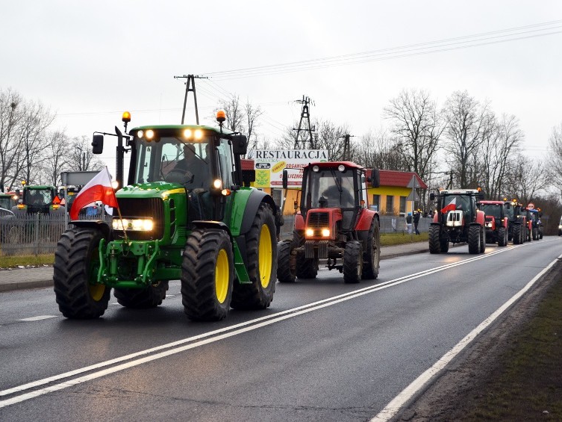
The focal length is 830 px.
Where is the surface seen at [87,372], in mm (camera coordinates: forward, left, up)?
(7512, 1749, -1459)

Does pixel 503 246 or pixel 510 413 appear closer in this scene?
pixel 510 413

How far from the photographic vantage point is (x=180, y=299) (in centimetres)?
1474

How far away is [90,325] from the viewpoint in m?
10.7

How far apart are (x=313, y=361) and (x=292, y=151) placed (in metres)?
36.7

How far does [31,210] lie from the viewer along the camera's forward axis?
1576 inches

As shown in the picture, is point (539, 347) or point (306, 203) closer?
point (539, 347)

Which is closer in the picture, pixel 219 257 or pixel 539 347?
pixel 539 347

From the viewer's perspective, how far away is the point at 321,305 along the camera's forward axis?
1390cm

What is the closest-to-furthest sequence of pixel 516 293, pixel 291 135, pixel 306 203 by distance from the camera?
pixel 516 293 < pixel 306 203 < pixel 291 135

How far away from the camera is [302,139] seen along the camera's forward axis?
219 ft

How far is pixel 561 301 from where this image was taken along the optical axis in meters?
14.8

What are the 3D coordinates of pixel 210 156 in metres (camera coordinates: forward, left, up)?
(12.08, 1.02, 0.79)

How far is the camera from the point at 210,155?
39.6 feet

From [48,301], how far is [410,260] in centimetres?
1820

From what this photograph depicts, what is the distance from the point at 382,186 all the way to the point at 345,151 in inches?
295

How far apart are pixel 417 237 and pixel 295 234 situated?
32312 mm

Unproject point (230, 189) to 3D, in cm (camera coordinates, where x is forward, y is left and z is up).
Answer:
(1262, 76, 33)

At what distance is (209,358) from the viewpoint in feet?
27.8

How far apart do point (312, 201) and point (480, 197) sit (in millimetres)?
18945

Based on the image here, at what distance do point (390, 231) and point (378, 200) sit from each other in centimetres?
983

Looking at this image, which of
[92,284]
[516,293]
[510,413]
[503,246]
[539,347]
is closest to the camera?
[510,413]

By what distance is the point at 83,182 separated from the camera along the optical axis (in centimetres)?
2263
